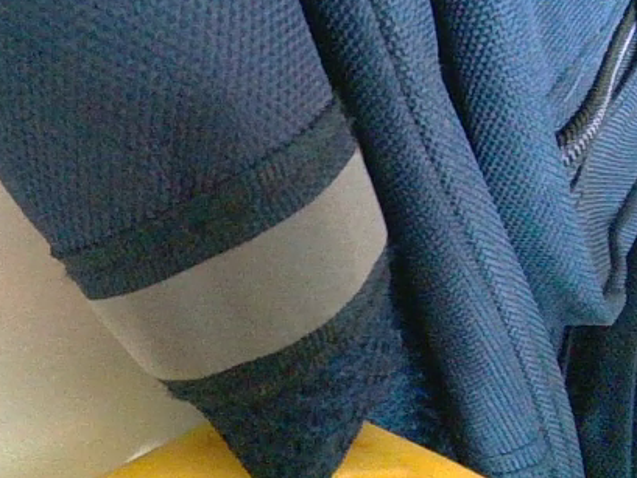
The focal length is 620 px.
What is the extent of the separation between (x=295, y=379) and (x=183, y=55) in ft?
0.123

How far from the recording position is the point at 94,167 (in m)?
0.062

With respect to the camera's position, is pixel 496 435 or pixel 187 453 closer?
pixel 187 453

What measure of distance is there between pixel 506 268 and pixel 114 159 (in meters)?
0.070

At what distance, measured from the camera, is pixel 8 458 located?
3.37 inches

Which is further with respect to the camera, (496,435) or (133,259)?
(496,435)

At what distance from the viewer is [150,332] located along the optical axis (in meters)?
0.067

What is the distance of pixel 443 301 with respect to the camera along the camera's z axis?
0.099 metres

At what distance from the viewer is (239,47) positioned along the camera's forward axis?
0.065 m

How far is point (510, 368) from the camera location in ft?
0.352

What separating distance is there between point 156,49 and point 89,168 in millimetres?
14

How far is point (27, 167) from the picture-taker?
0.196 feet

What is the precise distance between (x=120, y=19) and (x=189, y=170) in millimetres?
17

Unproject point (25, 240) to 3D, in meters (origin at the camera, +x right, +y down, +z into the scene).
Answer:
(-0.043, 0.000, 0.087)

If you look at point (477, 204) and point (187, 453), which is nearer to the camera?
point (187, 453)

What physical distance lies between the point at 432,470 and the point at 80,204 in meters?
0.050

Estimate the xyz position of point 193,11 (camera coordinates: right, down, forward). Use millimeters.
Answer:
(-13, -24, 62)

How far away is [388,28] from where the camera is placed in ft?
0.276

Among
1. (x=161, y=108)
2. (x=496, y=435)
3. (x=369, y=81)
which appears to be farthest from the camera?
(x=496, y=435)

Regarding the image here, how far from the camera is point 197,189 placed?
0.066 m

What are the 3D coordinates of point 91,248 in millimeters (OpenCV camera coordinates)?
(-24, 1, 64)

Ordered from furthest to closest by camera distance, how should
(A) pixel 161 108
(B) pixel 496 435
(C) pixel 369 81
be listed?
(B) pixel 496 435, (C) pixel 369 81, (A) pixel 161 108
